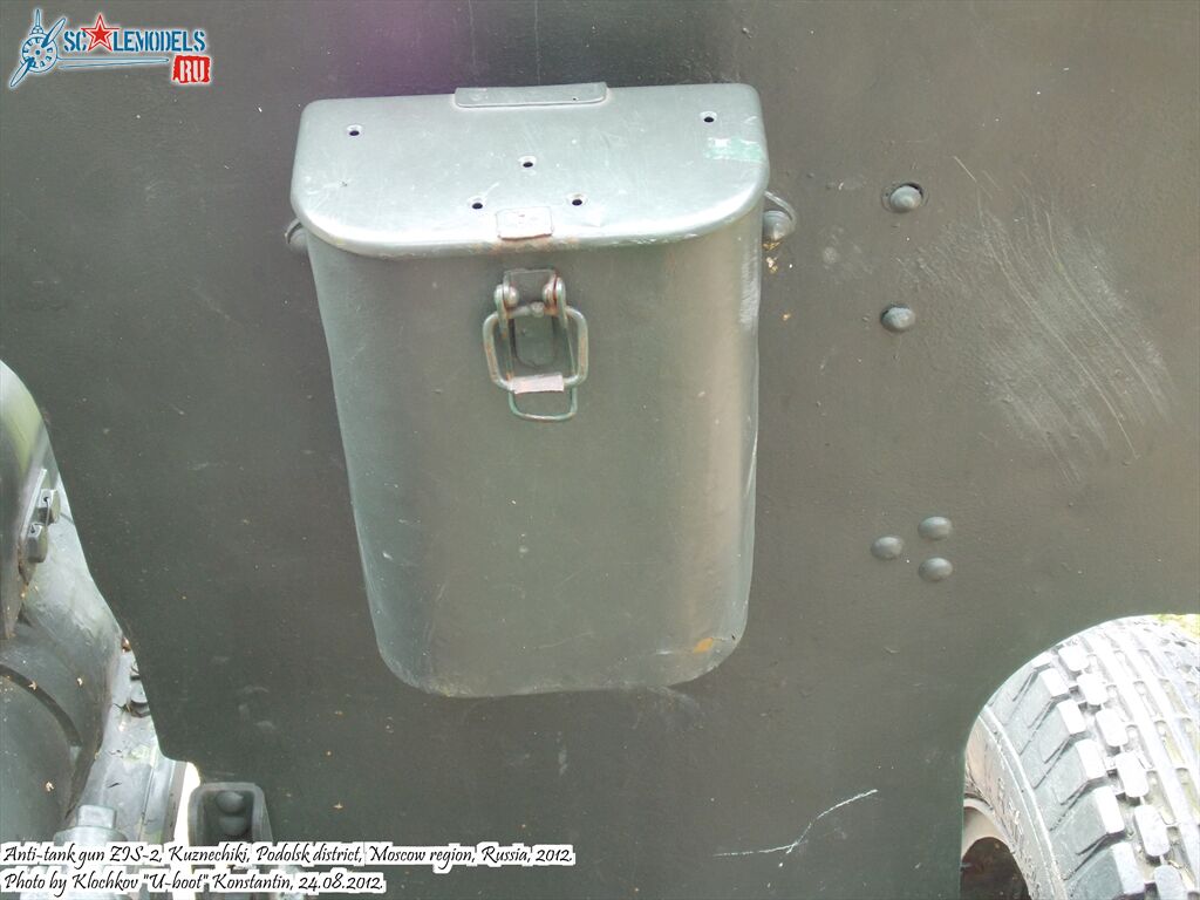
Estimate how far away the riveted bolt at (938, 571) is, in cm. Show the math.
Opposite edges: (918, 569), (953, 569)
Real size ≈ 2.2 cm
Size in pixels = 953 − 918 = 35 px
Focal length ≈ 1800 px
Distance = focal length × real size / size in pixels = 1800 × 2.2 / 35 = 113.1 cm
